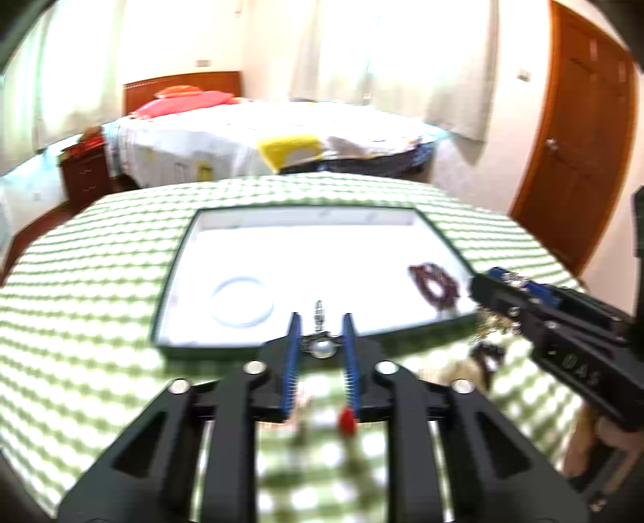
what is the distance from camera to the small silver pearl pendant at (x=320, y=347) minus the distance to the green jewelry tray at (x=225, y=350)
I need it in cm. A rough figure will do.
-5 centimetres

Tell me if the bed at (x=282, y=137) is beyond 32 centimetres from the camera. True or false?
true

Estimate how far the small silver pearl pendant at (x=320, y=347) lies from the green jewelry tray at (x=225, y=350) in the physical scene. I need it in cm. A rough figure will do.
9 centimetres

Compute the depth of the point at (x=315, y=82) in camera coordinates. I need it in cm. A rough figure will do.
169 centimetres

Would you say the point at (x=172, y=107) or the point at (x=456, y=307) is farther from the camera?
the point at (x=172, y=107)

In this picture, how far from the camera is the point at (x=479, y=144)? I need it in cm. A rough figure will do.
130 centimetres

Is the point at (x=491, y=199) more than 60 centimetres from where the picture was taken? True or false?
true

